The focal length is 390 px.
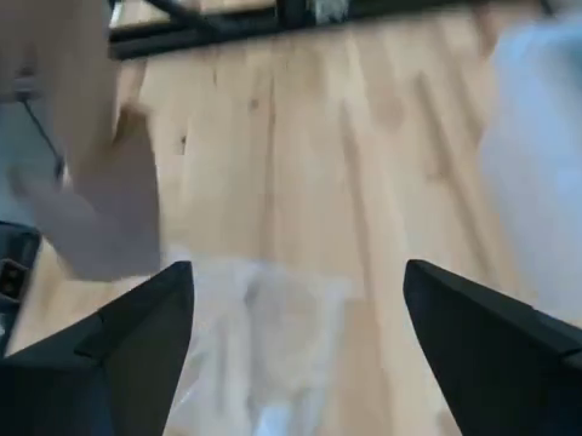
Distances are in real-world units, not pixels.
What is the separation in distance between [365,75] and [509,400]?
0.576 m

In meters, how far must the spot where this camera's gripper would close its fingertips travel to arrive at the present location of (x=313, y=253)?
0.343

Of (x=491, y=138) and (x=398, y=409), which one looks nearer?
(x=398, y=409)

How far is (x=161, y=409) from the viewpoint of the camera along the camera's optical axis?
80 mm

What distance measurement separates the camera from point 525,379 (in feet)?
0.222

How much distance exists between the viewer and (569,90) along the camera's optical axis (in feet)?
1.096

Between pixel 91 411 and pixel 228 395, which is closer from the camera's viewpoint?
pixel 91 411

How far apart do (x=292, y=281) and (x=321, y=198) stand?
0.373ft

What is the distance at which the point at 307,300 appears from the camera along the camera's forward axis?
42.4cm

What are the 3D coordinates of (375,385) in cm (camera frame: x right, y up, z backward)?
(7.9, -15.8, -37.5)

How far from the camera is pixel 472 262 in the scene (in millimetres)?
427

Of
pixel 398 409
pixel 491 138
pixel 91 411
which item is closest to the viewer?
pixel 91 411

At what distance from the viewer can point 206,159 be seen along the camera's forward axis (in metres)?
0.540

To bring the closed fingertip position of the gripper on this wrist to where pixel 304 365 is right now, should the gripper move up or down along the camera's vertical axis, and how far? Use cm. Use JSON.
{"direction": "down", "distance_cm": 12.8}

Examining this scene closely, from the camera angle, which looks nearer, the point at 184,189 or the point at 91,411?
the point at 91,411

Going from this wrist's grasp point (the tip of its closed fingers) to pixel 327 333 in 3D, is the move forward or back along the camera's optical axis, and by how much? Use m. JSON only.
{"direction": "forward", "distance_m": 0.294}

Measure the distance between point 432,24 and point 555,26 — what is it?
0.968ft

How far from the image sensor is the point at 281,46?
0.643m

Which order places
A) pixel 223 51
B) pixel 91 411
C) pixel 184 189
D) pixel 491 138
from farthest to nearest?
pixel 223 51
pixel 184 189
pixel 491 138
pixel 91 411

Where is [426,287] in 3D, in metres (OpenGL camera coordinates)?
(0.033, -0.017, -0.097)

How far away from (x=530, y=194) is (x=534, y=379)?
390mm

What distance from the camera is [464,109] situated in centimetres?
53.4

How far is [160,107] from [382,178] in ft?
1.183

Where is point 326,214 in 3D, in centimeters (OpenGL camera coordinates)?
(4.2, 0.4, -47.5)

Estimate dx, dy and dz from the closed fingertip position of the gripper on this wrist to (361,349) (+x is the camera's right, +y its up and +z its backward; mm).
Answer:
(66, -112, -282)

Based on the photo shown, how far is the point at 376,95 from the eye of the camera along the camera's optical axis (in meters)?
0.566
